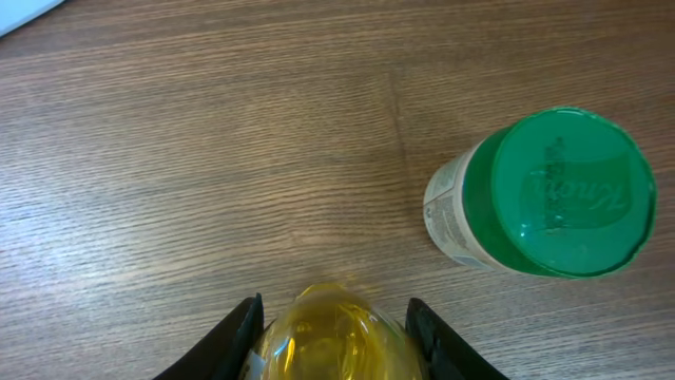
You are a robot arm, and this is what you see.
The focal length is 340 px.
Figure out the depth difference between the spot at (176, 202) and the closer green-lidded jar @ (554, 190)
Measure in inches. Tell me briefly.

Something like 2.9 in.

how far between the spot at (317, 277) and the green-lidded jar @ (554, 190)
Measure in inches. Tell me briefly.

Close to 5.0 in.

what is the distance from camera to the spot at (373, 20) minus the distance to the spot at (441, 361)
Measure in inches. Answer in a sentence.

The spot at (373, 20) is 6.4 in farther back.

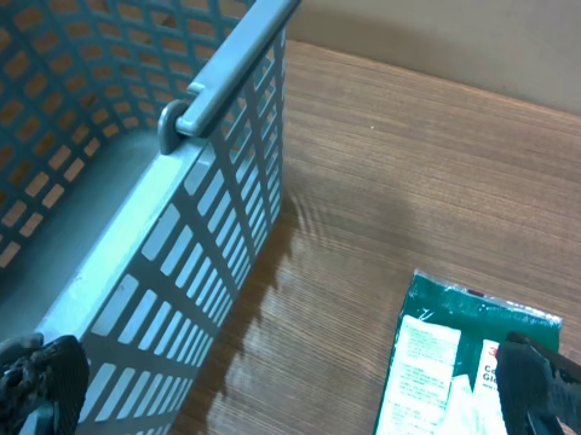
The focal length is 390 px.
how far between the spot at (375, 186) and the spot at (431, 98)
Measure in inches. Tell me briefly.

Close to 6.0 in.

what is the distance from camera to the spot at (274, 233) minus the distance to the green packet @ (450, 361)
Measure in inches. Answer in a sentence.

The spot at (274, 233) is 3.5 in farther back.

